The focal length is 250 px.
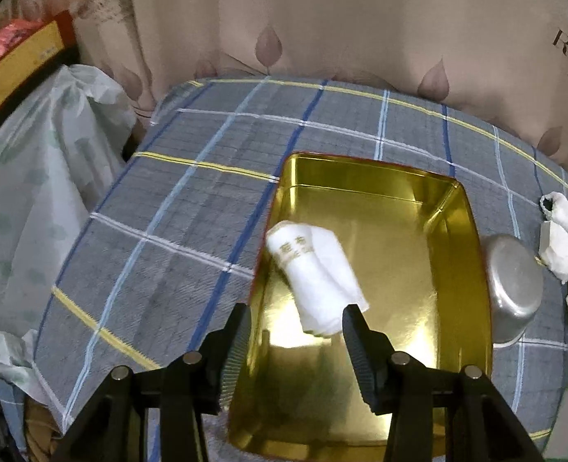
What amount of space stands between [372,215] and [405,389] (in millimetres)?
195

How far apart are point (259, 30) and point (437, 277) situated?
449mm

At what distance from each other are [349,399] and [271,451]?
7.3 cm

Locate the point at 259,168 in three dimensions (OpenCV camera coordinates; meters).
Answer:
(-0.028, -0.070, 0.278)

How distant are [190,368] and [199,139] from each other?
31.0 centimetres

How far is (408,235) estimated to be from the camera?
0.222 meters

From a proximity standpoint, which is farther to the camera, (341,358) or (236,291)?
(236,291)

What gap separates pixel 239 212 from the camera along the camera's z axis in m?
0.247

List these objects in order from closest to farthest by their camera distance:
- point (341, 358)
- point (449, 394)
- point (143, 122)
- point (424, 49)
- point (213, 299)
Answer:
1. point (449, 394)
2. point (341, 358)
3. point (213, 299)
4. point (424, 49)
5. point (143, 122)

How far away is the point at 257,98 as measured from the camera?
1.174ft

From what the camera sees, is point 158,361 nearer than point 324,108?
Yes

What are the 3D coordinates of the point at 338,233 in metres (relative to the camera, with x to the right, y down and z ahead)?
(0.049, 0.003, 0.226)

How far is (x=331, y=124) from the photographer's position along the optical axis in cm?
31.3

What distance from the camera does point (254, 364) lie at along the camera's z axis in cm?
17.2

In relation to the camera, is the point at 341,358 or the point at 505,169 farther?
the point at 505,169

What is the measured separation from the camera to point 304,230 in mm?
174

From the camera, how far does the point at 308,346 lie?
0.178 metres

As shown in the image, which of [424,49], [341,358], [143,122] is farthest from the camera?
[143,122]

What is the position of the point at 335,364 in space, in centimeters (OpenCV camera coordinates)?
(3.8, 10.1, 16.9)

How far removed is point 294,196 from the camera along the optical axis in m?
0.246

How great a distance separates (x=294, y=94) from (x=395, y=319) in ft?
1.124

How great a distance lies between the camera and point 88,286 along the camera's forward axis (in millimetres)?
208

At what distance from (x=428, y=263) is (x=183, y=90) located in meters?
0.494
